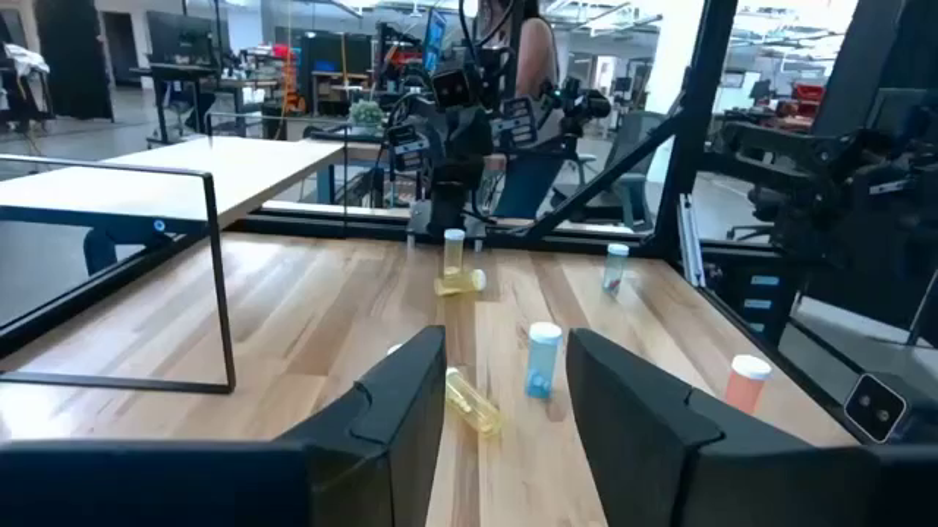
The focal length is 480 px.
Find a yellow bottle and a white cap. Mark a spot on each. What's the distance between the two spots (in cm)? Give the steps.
Yellow bottle: pixel (463, 283), depth ≈ 59.2 cm
White cap: pixel (751, 366), depth ≈ 36.4 cm
Gap in the image plane ≈ 23.3 cm
Depth gap = 59.2 - 36.4 = 22.8 cm
Distance = sqrt(gap in the image plane^2 + depth gap^2) = sqrt(23.3^2 + 22.8^2) = 32.6 cm
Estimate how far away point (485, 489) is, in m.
0.306
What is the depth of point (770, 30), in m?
3.642
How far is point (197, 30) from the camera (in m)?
4.044
